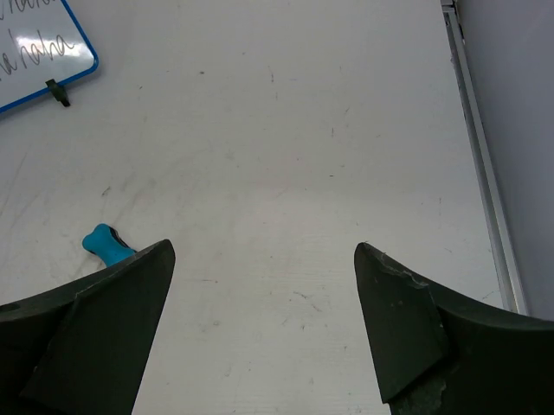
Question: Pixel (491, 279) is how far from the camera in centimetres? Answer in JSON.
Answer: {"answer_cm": 39.5}

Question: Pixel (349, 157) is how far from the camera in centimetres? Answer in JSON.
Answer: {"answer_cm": 46.3}

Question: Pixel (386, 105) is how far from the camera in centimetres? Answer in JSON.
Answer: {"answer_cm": 49.1}

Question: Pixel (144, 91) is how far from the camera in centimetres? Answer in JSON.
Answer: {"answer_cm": 52.4}

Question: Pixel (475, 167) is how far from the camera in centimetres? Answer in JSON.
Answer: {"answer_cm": 45.1}

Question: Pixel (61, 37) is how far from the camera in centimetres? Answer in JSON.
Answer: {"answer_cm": 49.3}

